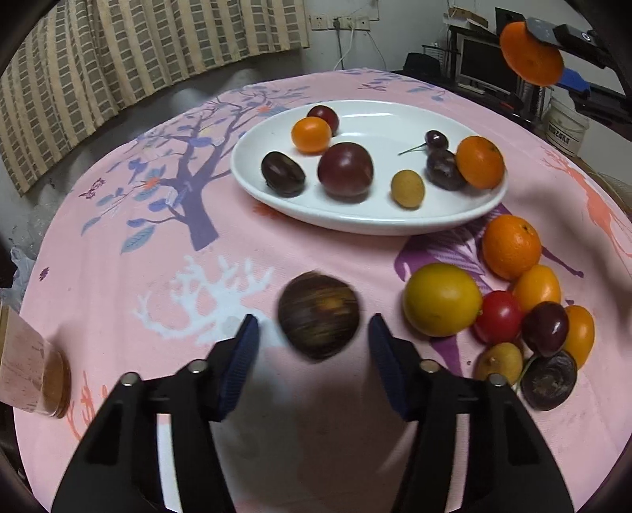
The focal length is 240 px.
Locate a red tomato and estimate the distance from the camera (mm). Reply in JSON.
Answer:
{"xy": [498, 315], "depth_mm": 91}

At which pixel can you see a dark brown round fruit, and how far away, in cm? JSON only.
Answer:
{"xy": [318, 315], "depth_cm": 10.2}

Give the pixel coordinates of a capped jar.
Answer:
(31, 379)

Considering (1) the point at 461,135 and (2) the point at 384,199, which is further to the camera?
(1) the point at 461,135

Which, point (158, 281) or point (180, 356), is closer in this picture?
point (180, 356)

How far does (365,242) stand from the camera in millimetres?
159

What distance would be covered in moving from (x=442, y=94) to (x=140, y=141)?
670 mm

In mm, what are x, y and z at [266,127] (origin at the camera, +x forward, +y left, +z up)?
(243, 52, 150)

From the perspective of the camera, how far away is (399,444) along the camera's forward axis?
0.083 m

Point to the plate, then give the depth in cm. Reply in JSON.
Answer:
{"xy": [367, 222], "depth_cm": 12.1}

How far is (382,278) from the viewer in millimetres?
142

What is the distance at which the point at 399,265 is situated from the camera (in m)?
0.147

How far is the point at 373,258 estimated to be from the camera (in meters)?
0.152

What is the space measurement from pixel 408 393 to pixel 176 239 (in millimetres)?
198

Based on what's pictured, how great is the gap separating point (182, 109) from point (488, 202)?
42.57 inches

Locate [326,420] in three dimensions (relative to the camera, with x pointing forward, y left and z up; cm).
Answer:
(9.6, -0.6, -7.5)

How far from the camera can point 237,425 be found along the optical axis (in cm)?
9.6

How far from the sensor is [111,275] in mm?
165

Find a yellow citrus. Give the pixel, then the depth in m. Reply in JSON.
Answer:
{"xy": [442, 299], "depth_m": 0.097}

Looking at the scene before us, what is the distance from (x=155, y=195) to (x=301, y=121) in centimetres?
18.8

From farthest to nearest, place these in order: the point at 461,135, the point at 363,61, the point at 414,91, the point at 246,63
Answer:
the point at 363,61, the point at 246,63, the point at 414,91, the point at 461,135

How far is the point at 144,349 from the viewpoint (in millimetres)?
123
